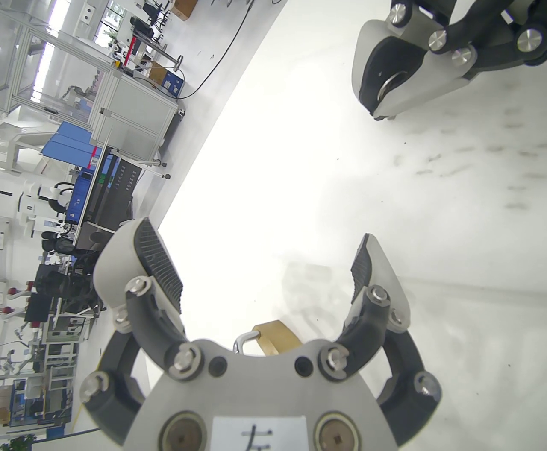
What's the length of the vector from point 436,221 to the padlock near 273,338 (meters)? Tell me briefly. Not visible? Then just say "null".
Straight line: 0.142m.
